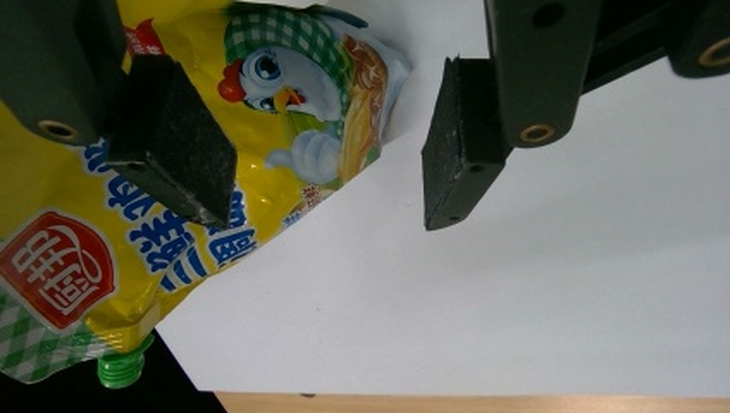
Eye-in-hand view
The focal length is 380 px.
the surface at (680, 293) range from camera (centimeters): 18.9
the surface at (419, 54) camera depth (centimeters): 20.6
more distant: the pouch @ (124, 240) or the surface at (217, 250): surface at (217, 250)
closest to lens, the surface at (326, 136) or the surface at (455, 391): surface at (326, 136)
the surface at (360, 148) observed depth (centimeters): 19.5
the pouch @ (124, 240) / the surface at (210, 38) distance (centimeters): 8.2
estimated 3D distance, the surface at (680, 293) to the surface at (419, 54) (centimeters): 18.4
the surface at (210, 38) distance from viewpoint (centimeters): 13.6
